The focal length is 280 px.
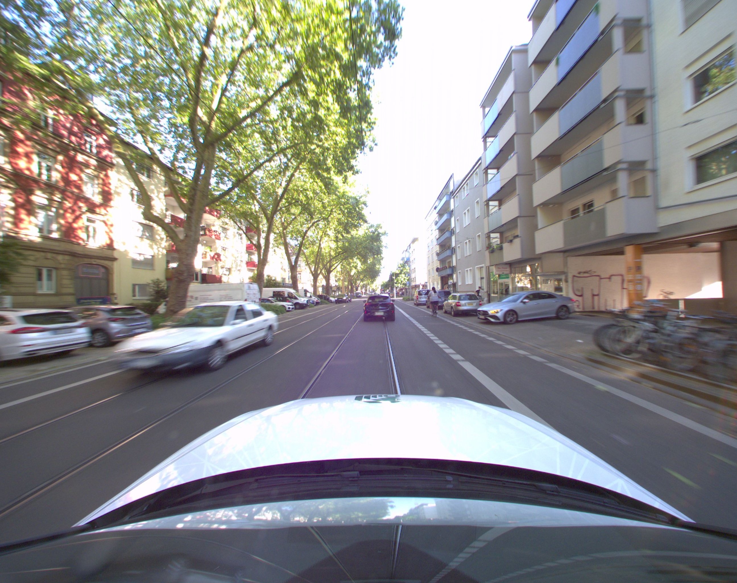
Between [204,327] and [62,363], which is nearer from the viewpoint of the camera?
[204,327]

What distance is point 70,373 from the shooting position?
6354 mm

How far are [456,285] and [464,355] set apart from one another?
32187 mm

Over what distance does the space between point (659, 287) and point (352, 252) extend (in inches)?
1500

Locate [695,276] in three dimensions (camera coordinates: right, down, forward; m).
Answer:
(18.34, -0.76, 15.72)

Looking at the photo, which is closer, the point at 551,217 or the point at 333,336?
the point at 333,336

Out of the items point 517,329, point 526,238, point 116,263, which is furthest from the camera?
point 116,263

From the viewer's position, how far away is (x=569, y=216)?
15776mm

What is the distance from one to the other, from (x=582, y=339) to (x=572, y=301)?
5759 mm

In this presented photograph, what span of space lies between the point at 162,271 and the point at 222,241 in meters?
11.7

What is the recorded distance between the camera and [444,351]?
23.6ft

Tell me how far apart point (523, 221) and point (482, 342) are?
13.3 metres

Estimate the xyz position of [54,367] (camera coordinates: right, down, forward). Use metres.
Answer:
(-8.08, 1.95, 6.98)

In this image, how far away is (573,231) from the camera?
13.3 metres

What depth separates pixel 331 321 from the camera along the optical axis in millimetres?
15035

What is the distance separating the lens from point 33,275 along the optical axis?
16.8 meters

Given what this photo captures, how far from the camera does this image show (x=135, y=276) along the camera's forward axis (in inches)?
946

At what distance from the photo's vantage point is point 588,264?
15.8m

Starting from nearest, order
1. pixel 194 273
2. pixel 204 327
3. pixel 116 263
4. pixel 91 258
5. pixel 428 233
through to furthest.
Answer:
pixel 204 327
pixel 194 273
pixel 91 258
pixel 116 263
pixel 428 233

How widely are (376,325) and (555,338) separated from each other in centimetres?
684

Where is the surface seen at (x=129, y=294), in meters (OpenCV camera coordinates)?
(-20.68, 0.41, 23.32)

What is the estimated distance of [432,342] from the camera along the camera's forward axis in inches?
331

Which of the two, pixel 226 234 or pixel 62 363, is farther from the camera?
pixel 226 234
